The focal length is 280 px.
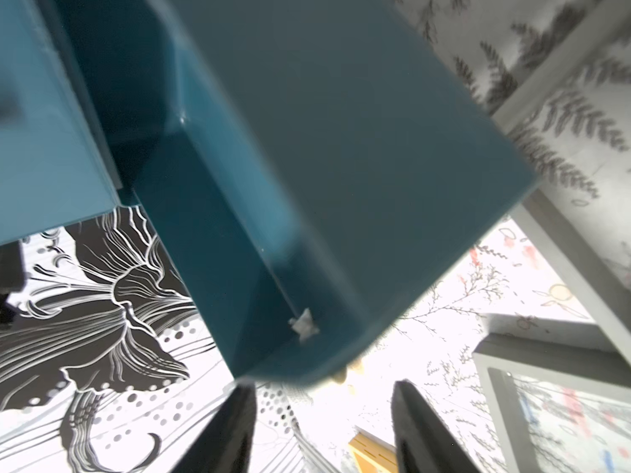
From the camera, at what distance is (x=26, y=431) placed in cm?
49.3

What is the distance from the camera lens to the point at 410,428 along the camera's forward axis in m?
0.08

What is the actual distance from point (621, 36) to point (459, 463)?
133 millimetres

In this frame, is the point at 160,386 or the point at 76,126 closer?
the point at 76,126

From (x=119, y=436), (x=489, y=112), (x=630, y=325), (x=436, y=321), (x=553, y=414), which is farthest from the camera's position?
(x=119, y=436)

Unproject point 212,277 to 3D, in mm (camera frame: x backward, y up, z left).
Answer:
(-206, -27, 74)

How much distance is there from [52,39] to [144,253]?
1.910ft

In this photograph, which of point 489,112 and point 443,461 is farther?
point 489,112

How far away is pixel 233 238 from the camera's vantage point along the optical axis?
0.22 metres

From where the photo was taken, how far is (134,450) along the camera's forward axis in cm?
55.6

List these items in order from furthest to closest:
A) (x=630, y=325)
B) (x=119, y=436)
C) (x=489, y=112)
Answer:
(x=119, y=436)
(x=489, y=112)
(x=630, y=325)

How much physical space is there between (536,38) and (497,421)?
0.600ft

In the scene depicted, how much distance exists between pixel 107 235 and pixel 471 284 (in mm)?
665

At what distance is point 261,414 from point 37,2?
747 mm

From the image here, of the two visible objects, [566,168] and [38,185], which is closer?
[566,168]

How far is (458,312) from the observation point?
0.599 feet

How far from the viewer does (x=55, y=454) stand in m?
0.51

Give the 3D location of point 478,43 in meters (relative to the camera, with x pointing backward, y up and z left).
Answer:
(-0.125, 0.081, -0.074)

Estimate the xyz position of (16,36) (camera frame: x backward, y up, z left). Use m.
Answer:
(-0.100, 0.064, 0.102)

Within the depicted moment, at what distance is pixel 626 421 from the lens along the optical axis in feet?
0.41

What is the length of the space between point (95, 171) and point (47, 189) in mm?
24

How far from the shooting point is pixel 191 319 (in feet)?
2.09

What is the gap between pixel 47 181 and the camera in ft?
0.51
